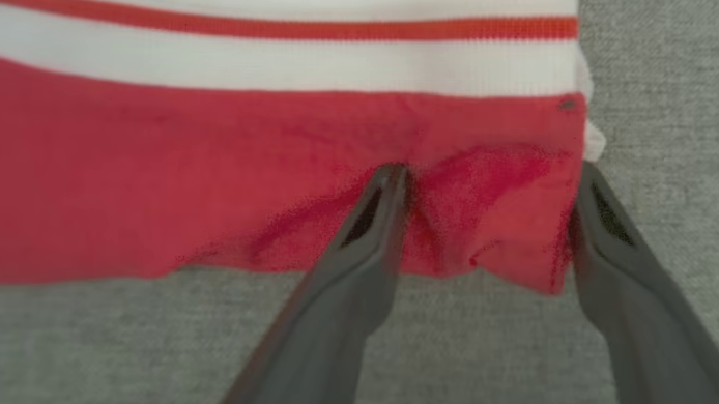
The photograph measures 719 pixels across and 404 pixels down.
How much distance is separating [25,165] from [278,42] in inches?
2.05

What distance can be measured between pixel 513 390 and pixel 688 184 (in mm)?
53

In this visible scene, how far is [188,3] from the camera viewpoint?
0.339 ft

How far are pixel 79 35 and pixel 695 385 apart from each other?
0.118 m

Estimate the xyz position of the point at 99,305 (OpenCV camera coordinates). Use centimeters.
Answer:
(-4.6, 1.8, 10.7)

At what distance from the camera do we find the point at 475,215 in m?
0.092

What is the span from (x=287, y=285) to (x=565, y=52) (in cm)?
6.7

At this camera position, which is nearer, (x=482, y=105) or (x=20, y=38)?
(x=482, y=105)

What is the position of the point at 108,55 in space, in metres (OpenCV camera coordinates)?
(-0.047, -0.028, 0.105)

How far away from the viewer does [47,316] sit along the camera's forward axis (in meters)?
0.108

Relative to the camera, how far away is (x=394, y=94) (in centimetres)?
9.4

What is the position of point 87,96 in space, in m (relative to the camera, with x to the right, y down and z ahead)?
(-0.050, -0.020, 0.105)

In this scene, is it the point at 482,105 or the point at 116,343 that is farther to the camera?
the point at 116,343

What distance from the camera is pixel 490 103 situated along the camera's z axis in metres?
0.085

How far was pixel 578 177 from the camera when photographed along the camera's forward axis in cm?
8.5

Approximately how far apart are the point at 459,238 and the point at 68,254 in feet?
0.237

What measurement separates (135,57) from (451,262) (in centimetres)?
7.1

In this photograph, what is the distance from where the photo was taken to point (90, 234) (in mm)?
106

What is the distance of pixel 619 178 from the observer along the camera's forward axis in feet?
0.313

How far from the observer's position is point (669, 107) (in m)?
0.095
